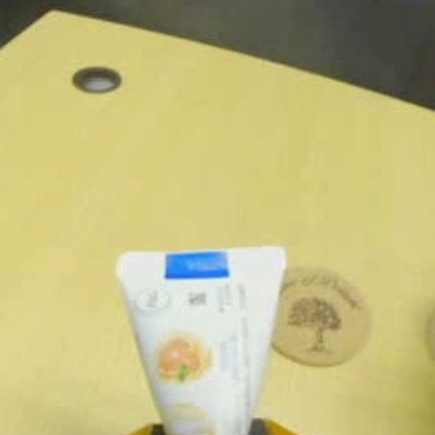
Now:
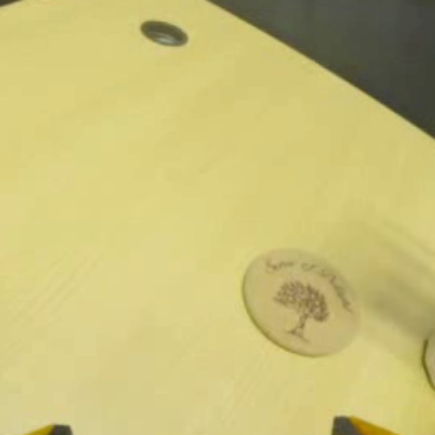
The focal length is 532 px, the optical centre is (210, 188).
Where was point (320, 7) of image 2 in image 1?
[236, 0]
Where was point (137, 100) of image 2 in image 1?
[99, 161]
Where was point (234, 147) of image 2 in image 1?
[204, 180]
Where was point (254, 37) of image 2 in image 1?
[182, 49]
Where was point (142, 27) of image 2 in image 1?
[75, 79]
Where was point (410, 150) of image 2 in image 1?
[368, 122]
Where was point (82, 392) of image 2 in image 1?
out of view
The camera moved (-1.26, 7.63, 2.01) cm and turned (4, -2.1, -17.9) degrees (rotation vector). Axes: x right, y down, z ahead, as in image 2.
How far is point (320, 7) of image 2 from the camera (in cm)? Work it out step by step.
In image 1: (236, 0)
Lens distortion: too large to triangulate
Depth by eye: about 77.8 cm
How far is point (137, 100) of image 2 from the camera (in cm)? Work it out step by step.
In image 1: (99, 161)
Lens distortion: too large to triangulate
Depth by eye: about 53.0 cm
